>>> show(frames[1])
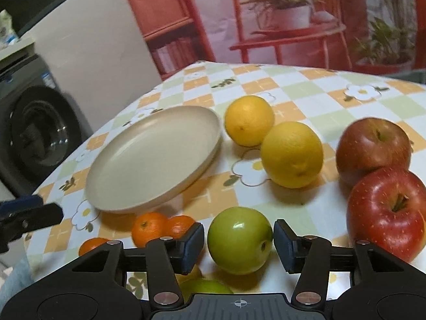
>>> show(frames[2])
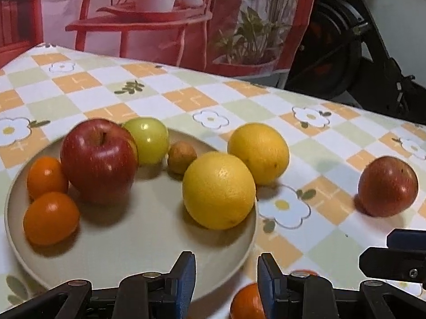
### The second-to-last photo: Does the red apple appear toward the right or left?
right

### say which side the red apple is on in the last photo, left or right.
left

